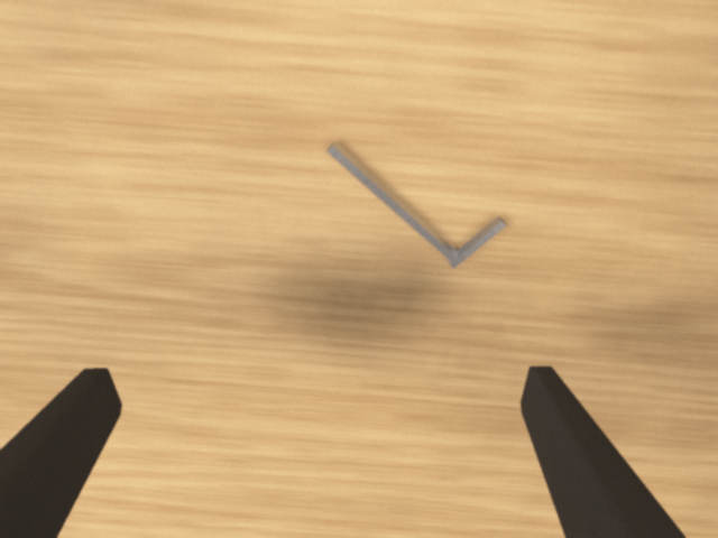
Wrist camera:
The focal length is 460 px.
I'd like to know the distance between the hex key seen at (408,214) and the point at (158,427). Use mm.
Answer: I'd say 138 mm.
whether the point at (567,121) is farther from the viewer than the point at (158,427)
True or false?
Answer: false
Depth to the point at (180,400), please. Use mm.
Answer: About 179 mm.
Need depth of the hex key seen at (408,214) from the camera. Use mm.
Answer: Somewhere near 131 mm.
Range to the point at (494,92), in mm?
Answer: Estimated at 117 mm.
